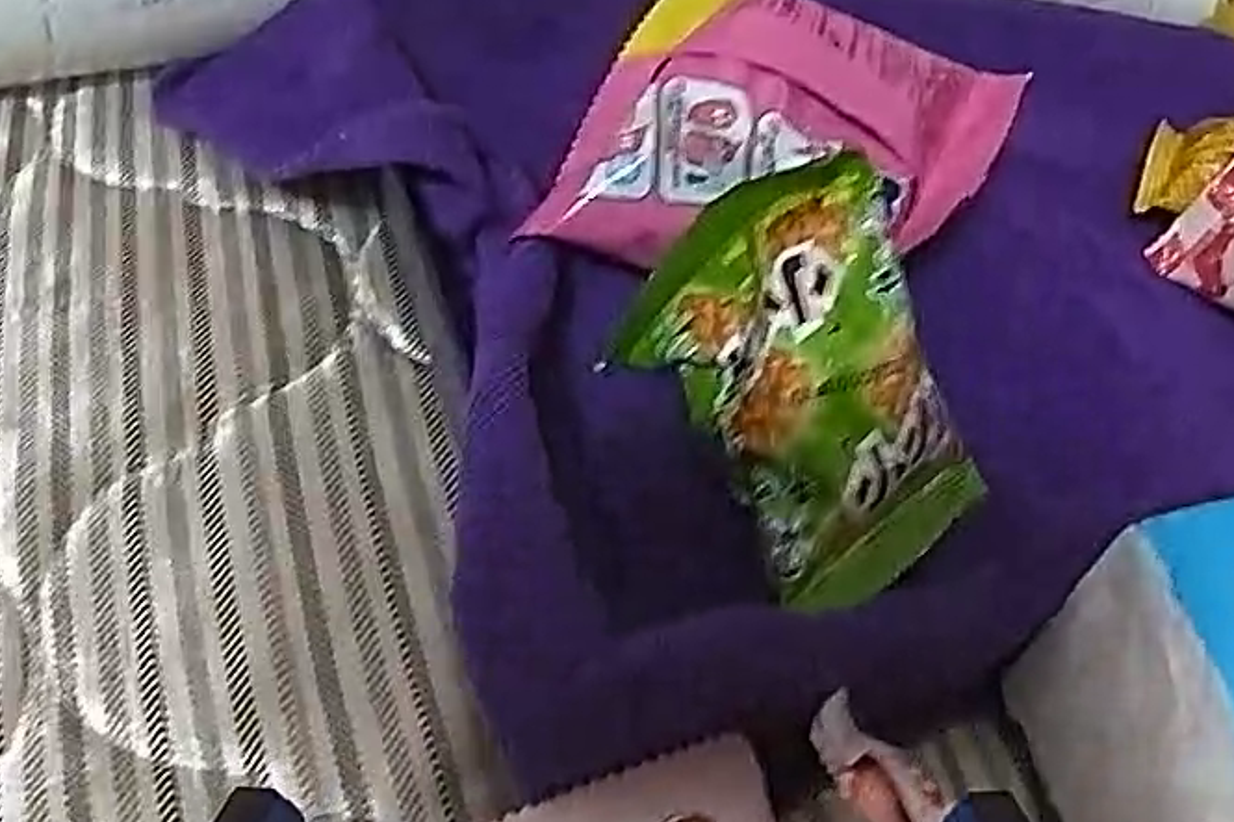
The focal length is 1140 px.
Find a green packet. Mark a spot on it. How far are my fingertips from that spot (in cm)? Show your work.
Where the fingertips would meet: pixel (618, 810), depth ~ 13.1 cm
Green packet: pixel (782, 303), depth ~ 20.2 cm
Forward = object depth - fingertip depth = 20.2 - 13.1 = 7.1 cm
Right of the fingertips ~ 2.9 cm
Down from the fingertips ~ -7.2 cm
Straight-line distance = sqrt(forward**2 + right**2 + down**2) = sqrt(7.1**2 + 2.9**2 + (-7.2)**2) = 10.5 cm
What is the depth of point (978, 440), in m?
0.259
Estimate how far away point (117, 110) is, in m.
0.271
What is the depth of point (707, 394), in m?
0.231
